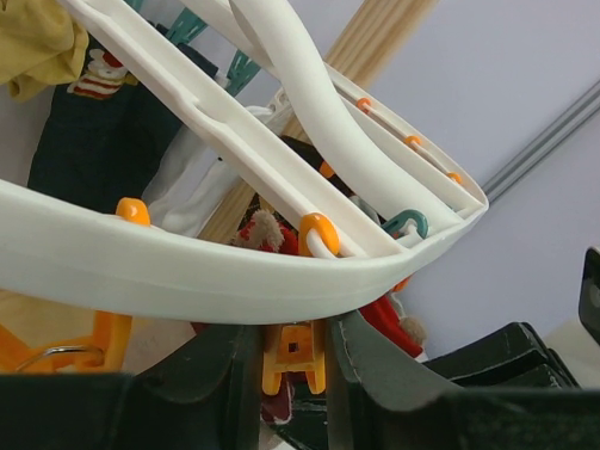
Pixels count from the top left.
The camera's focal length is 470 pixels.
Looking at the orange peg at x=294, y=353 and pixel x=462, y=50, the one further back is pixel x=462, y=50.
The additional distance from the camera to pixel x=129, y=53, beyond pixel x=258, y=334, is 1 in.
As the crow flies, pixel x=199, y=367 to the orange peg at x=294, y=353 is 2 in.
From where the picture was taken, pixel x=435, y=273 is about 39 in away.
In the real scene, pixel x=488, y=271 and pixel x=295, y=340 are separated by 34 in, point to point.
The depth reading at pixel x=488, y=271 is 36 in.
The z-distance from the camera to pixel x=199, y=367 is 3 in.
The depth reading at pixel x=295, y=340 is 5 in.
